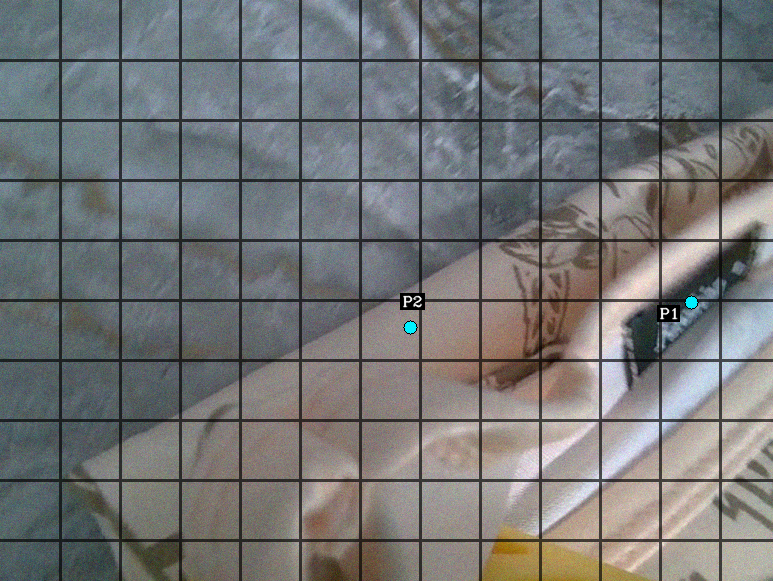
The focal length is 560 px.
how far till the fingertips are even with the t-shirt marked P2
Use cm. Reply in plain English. Close to 2 centimetres.
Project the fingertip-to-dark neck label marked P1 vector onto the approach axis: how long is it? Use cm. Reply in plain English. 4 centimetres in the pointing direction.
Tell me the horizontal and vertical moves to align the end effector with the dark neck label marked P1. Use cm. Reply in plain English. The move is 6 centimetres right and 3 centimetres up.
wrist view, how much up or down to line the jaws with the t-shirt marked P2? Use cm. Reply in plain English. That's 3 centimetres up, gripper frame.
